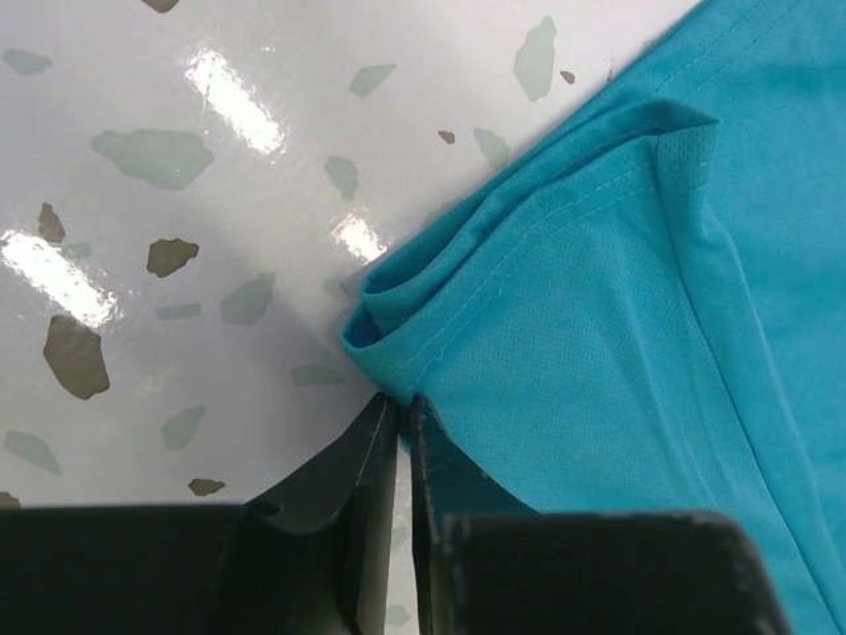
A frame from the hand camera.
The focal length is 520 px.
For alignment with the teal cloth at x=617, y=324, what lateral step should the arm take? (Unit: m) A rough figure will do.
0.07 m to the right
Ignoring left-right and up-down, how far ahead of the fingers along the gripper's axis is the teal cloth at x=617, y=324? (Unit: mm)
Around 28 mm
